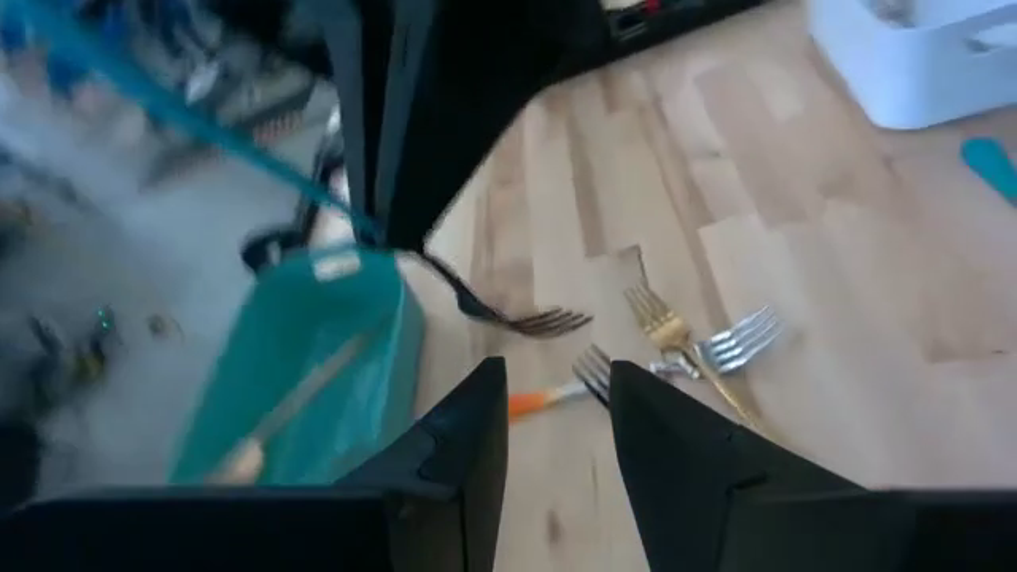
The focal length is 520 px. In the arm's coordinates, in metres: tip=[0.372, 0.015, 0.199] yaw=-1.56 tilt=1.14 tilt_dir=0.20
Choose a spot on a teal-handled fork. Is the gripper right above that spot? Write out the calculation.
Teal-handled fork: pixel (525, 318)
Going straight down, the gripper lands: below the picture
Error right in the picture ≈ -0.082 m
Error up in the picture ≈ 0.198 m
Picture right, in the arm's axes = (cos(yaw), sin(yaw)) = (cos(-1.56), sin(-1.56)) = (0.011, -1.000)
Picture up, in the arm's axes = (-sin(yaw), cos(yaw)) = (1.000, 0.011)
Move = error right · picture right + error up · picture up = -0.082 · (0.011, -1.000) + 0.198 · (1.000, 0.011) = (0.197, 0.084) m
New position = tip + move = (0.372, 0.015) + (0.197, 0.084) = (0.569, 0.099) m
Distance to move = √(0.197² + 0.084²) = 0.214 m
Lined up (within 0.02 m)? 0.214 ≥ 0.02, so no
